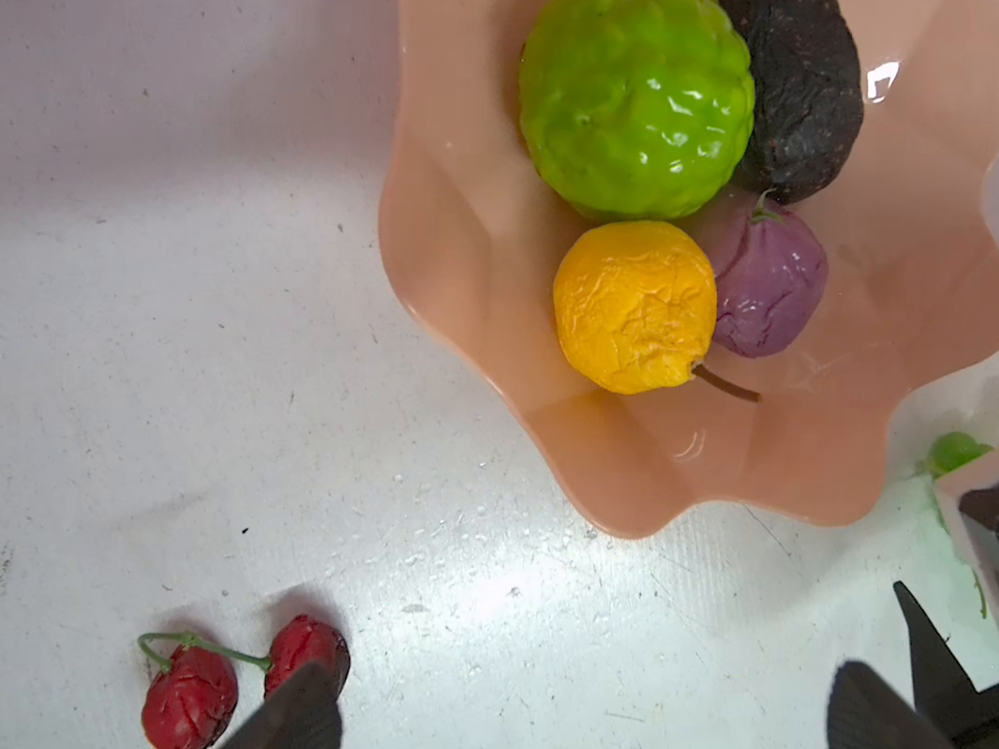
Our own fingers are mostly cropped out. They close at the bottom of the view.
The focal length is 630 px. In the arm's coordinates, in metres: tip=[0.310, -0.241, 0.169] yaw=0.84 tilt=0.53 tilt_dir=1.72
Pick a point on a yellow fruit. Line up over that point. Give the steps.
Yellow fruit: pixel (631, 305)
Spot straight below the gripper: (426, 462)
Offset right in the picture ≈ 0.051 m
Offset up in the picture ≈ 0.055 m
Picture right, in the arm's axes = (cos(yaw), sin(yaw)) = (cos(0.84), sin(0.84)) = (0.667, 0.745)
Picture up, in the arm's axes = (-sin(yaw), cos(yaw)) = (-0.745, 0.667)
Move = offset right × picture right + offset up × picture up = 0.051 × (0.667, 0.745) + 0.055 × (-0.745, 0.667) = (-0.007, 0.075) m
New position = tip + move = (0.310, -0.241) + (-0.007, 0.075) = (0.303, -0.166) m
Distance to move = √((-0.007)² + 0.075²) = 0.075 m
Lined up before the move (within 0.02 m)? 0.075 ≥ 0.02, so no
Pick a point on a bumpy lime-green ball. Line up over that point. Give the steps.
Bumpy lime-green ball: pixel (635, 96)
Spot straight below the gripper: (426, 462)
Offset right in the picture ≈ 0.050 m
Offset up in the picture ≈ 0.111 m
Picture right, in the arm's axes = (cos(yaw), sin(yaw)) = (cos(0.84), sin(0.84)) = (0.667, 0.745)
Picture up, in the arm's axes = (-sin(yaw), cos(yaw)) = (-0.745, 0.667)
Move = offset right × picture right + offset up × picture up = 0.050 × (0.667, 0.745) + 0.111 × (-0.745, 0.667) = (-0.049, 0.111) m
New position = tip + move = (0.310, -0.241) + (-0.049, 0.111) = (0.261, -0.130) m
Distance to move = √((-0.049)² + 0.111²) = 0.121 m
Lined up before the move (within 0.02 m)? 0.121 ≥ 0.02, so no
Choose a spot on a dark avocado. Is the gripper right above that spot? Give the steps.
Dark avocado: pixel (785, 56)
Spot straight below the gripper: (426, 462)
Offset right in the picture ≈ 0.113 m
Offset up in the picture ≈ 0.133 m
Picture right, in the arm's axes = (cos(yaw), sin(yaw)) = (cos(0.84), sin(0.84)) = (0.667, 0.745)
Picture up, in the arm's axes = (-sin(yaw), cos(yaw)) = (-0.745, 0.667)
Move = offset right × picture right + offset up × picture up = 0.113 × (0.667, 0.745) + 0.133 × (-0.745, 0.667) = (-0.024, 0.173) m
New position = tip + move = (0.310, -0.241) + (-0.024, 0.173) = (0.286, -0.068) m
Distance to move = √((-0.024)² + 0.173²) = 0.175 m
Lined up (within 0.02 m)? 0.175 ≥ 0.02, so no
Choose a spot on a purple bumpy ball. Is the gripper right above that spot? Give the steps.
Purple bumpy ball: pixel (767, 281)
Spot straight below the gripper: (426, 462)
Offset right in the picture ≈ 0.106 m
Offset up in the picture ≈ 0.063 m
Picture right, in the arm's axes = (cos(yaw), sin(yaw)) = (cos(0.84), sin(0.84)) = (0.667, 0.745)
Picture up, in the arm's axes = (-sin(yaw), cos(yaw)) = (-0.745, 0.667)
Move = offset right × picture right + offset up × picture up = 0.106 × (0.667, 0.745) + 0.063 × (-0.745, 0.667) = (0.024, 0.121) m
New position = tip + move = (0.310, -0.241) + (0.024, 0.121) = (0.334, -0.120) m
Distance to move = √(0.024² + 0.121²) = 0.123 m
Lined up (within 0.02 m)? 0.123 ≥ 0.02, so no
